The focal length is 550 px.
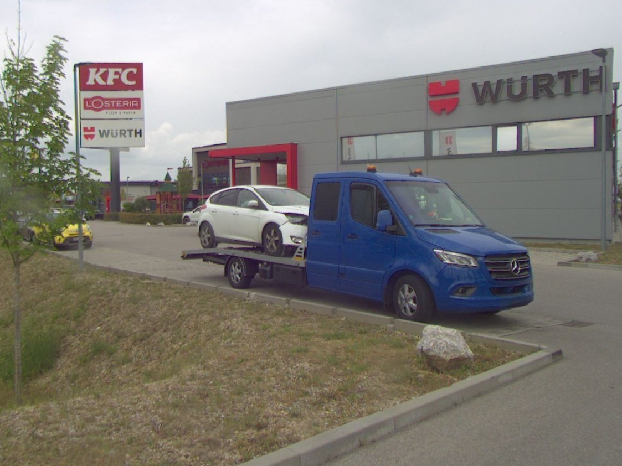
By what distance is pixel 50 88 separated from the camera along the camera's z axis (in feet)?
23.3

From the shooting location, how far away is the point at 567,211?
2169 centimetres

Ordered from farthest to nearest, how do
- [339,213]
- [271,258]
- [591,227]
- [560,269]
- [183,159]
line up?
1. [183,159]
2. [591,227]
3. [560,269]
4. [271,258]
5. [339,213]

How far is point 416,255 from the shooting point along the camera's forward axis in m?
8.18

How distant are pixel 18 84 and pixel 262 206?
551 cm

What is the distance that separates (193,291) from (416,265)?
4921 mm

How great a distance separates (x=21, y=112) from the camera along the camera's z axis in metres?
6.83

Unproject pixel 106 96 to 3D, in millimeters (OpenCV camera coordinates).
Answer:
(-25712, -16618, 65602)

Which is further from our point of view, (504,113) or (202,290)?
(504,113)

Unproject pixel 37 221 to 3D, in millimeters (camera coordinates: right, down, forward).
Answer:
(-3773, -151, 7119)

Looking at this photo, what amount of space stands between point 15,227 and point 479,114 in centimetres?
1930

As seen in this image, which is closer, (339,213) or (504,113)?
(339,213)

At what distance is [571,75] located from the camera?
69.9 feet

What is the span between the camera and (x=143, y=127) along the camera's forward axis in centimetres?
6702

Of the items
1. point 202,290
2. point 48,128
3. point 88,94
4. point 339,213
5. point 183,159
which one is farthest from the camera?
point 88,94

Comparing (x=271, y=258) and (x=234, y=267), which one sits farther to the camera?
(x=234, y=267)

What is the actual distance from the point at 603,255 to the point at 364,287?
8.87 m

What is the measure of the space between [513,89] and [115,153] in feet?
184

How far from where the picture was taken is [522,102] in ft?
72.4

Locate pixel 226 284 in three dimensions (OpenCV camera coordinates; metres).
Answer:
(-1.87, 1.09, 12.05)

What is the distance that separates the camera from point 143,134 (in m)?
67.0

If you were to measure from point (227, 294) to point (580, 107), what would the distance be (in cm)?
1620

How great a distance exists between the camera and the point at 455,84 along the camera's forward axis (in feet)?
75.2
